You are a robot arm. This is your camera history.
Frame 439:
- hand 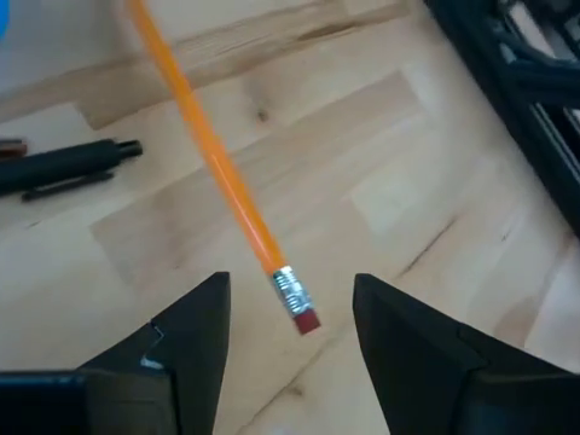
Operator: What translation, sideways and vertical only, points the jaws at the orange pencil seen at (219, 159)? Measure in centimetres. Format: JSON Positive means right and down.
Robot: {"right_cm": -2.6, "down_cm": -2.4}
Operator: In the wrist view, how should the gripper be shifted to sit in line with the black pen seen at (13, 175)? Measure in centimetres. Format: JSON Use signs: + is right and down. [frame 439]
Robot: {"right_cm": -8.6, "down_cm": -2.7}
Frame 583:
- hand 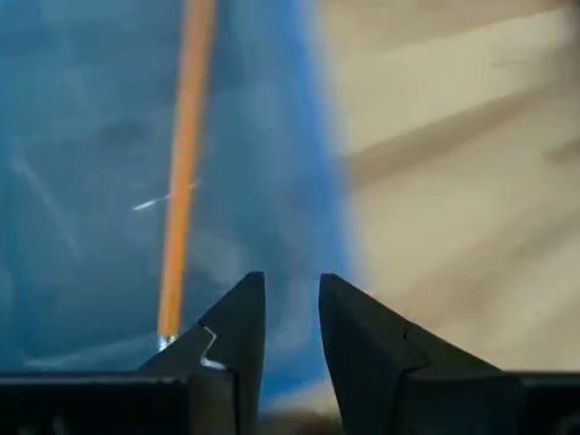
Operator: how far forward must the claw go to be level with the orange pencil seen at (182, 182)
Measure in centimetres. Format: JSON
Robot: {"answer_cm": 7.4}
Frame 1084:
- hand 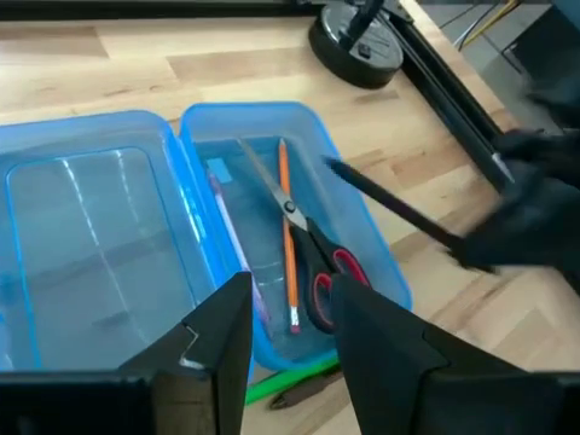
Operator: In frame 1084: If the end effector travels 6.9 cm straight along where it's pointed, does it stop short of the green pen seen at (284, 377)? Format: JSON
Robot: {"answer": true}
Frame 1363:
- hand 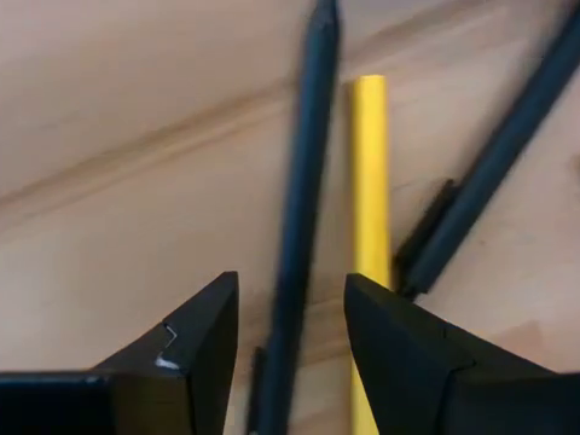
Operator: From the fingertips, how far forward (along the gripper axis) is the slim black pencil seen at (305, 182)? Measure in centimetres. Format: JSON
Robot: {"answer_cm": 2.4}
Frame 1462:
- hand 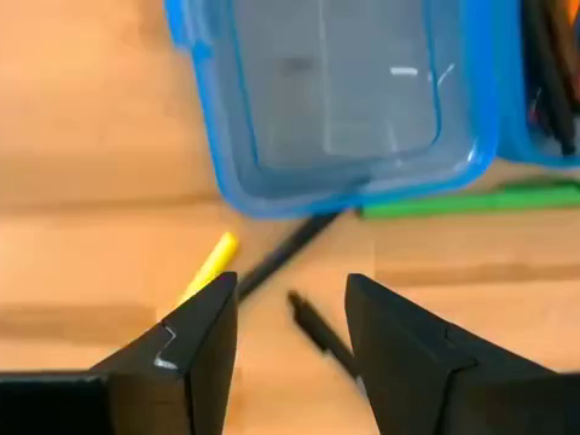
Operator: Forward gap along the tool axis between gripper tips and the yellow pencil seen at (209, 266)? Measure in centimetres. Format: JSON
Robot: {"answer_cm": 11.8}
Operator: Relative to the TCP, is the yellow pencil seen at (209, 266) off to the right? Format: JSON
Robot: {"answer": false}
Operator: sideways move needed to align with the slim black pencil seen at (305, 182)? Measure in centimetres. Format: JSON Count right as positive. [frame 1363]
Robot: {"right_cm": 0.5}
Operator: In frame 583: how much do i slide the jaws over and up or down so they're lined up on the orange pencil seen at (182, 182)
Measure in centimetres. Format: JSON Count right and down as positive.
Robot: {"right_cm": -4.3, "down_cm": -1.2}
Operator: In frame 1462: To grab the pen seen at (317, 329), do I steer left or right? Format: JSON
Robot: {"answer": "right"}
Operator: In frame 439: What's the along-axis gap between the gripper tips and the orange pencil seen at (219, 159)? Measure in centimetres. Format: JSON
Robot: {"answer_cm": 6.8}
